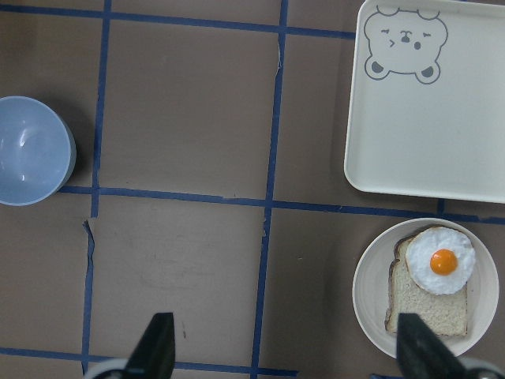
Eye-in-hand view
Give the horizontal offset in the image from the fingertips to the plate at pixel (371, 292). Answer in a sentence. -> Laterally, the plate at pixel (371, 292) lies away from the gripper tips by 5.8in right.
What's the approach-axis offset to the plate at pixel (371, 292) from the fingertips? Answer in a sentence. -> Only counting the approach direction, the plate at pixel (371, 292) is forward of the fingertip plane by 13.1in.
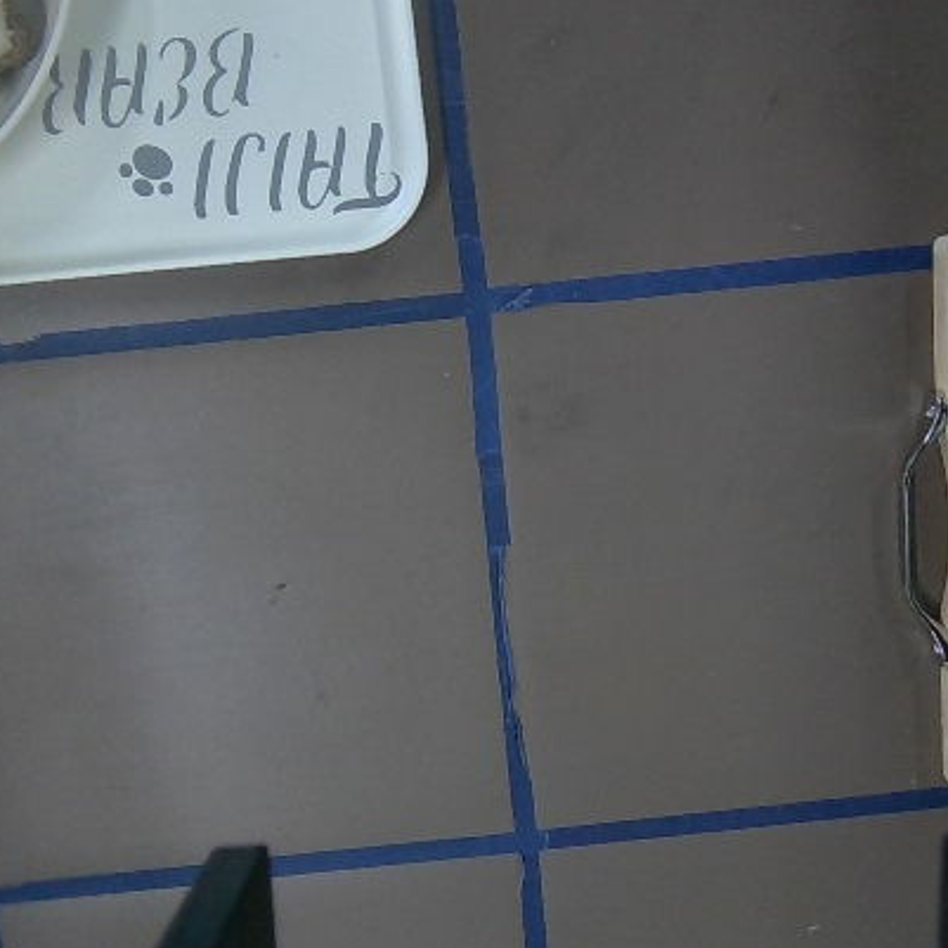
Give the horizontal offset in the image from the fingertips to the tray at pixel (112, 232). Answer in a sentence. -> Laterally, the tray at pixel (112, 232) lies away from the gripper tips by 6.7in left.
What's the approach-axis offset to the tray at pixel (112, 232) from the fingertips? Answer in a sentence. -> Only counting the approach direction, the tray at pixel (112, 232) is forward of the fingertip plane by 10.9in.
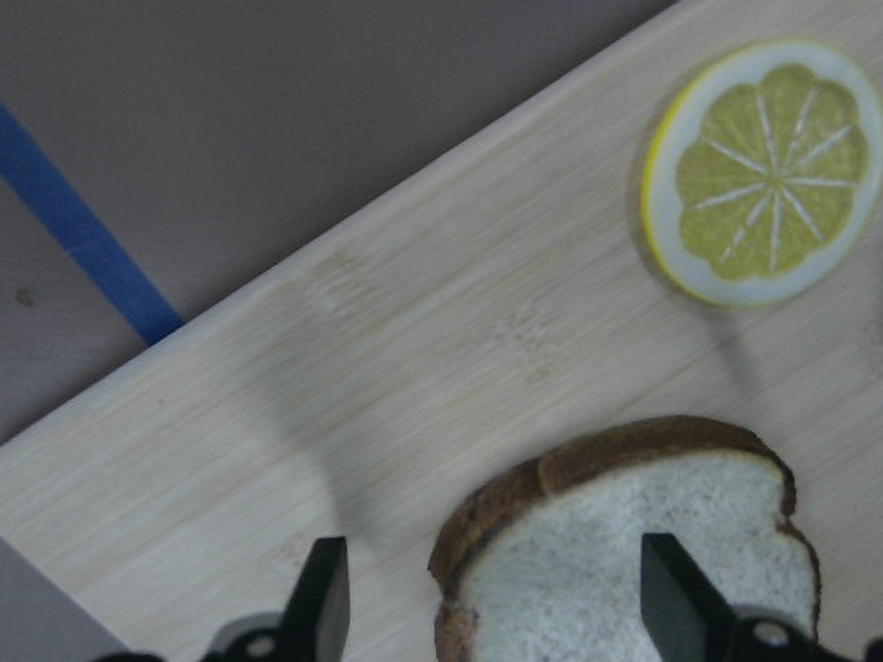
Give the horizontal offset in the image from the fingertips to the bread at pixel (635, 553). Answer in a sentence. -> Laterally, the bread at pixel (635, 553) lies away from the gripper tips by 1.4in right.
